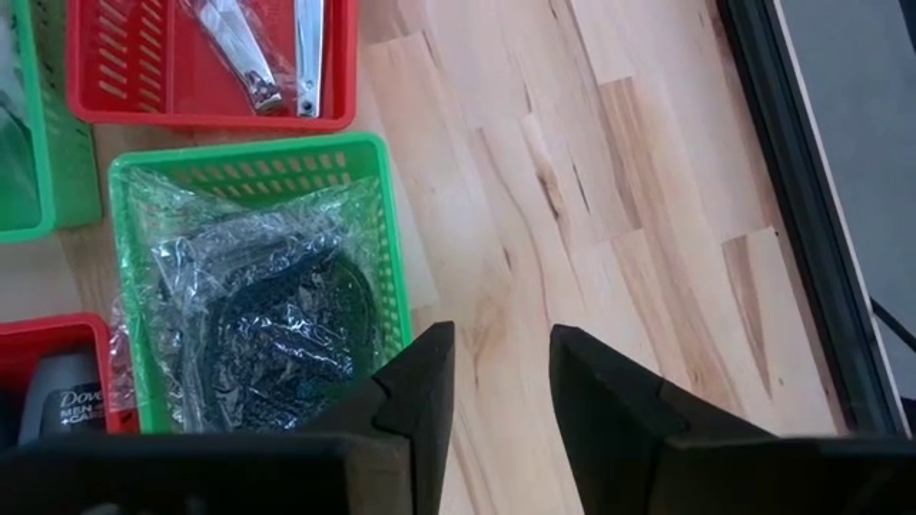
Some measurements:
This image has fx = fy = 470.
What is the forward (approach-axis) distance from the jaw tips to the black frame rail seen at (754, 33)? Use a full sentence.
The approach depth from the fingertips to the black frame rail seen at (754, 33) is about 217 millimeters.
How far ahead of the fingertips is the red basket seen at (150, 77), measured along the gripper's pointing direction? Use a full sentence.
Moving straight along its axis, the tool tip reaches the level of the red basket seen at (150, 77) after 152 millimeters.
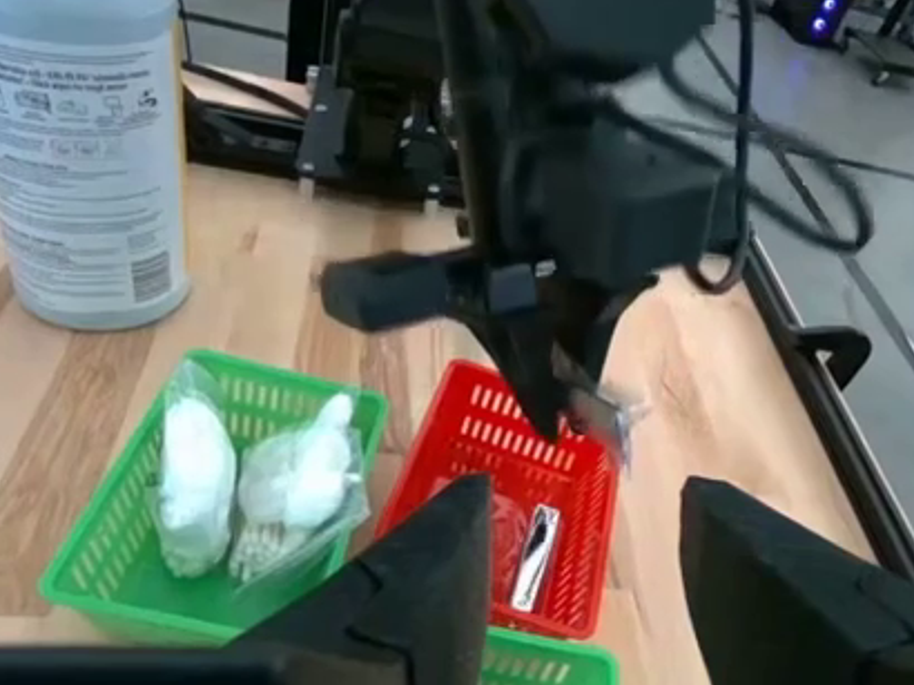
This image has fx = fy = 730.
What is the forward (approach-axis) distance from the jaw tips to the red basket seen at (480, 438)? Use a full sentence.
The approach depth from the fingertips to the red basket seen at (480, 438) is about 327 millimeters.
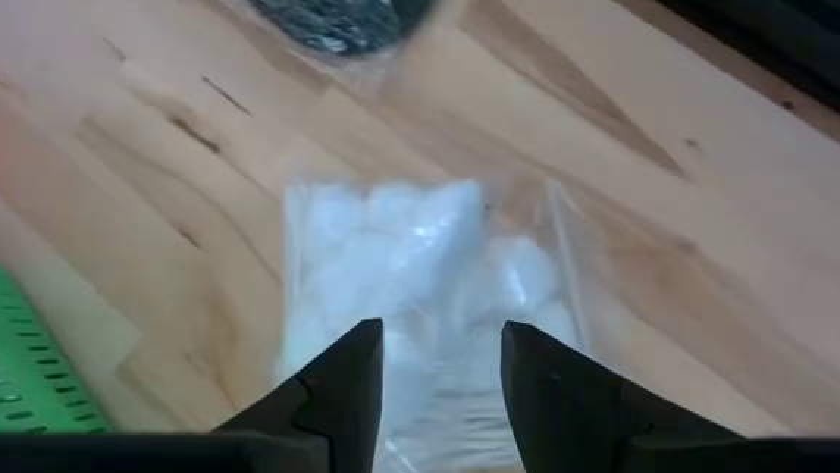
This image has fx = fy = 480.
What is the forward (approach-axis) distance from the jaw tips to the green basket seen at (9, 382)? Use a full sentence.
The approach depth from the fingertips to the green basket seen at (9, 382) is about 43 millimeters.
